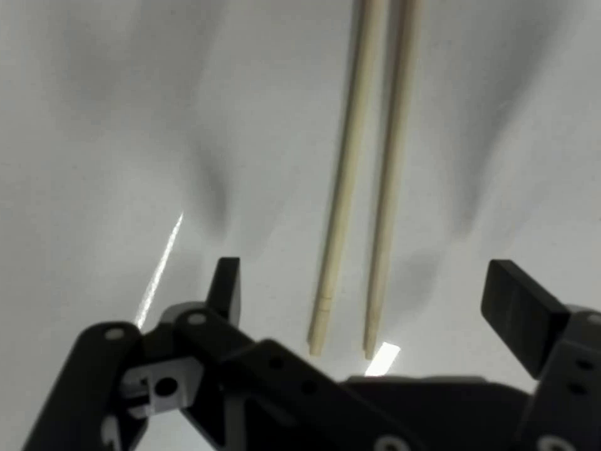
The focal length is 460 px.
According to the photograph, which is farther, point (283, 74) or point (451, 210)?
point (451, 210)

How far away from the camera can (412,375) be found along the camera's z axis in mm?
200

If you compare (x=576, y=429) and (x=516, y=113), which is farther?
(x=516, y=113)

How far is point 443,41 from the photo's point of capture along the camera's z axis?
0.149m

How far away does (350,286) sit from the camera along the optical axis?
7.13 inches

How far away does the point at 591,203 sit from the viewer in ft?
0.573

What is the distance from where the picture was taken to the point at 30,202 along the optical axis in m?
0.159

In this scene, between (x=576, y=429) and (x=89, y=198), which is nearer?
(x=576, y=429)

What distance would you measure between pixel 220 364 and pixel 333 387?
2.4 centimetres

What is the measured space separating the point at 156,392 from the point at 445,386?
68 mm

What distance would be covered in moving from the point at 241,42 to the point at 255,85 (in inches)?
0.53

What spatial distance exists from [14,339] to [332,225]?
0.136 m

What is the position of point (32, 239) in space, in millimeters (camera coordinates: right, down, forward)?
(-99, 5, 164)

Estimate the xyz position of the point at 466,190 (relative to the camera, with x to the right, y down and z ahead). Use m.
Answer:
(0.060, -0.013, 0.169)

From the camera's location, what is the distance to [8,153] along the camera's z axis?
15.2cm

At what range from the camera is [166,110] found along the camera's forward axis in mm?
151

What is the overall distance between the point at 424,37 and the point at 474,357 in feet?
0.427

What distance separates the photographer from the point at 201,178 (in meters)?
0.160

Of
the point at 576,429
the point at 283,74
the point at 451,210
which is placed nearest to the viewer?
the point at 576,429

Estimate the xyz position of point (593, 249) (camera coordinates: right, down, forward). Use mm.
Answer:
(111, 9, 182)

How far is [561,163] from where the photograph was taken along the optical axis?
168mm

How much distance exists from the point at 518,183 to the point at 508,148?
0.046 ft

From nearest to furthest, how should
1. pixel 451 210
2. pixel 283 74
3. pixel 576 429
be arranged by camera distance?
pixel 576 429 < pixel 283 74 < pixel 451 210
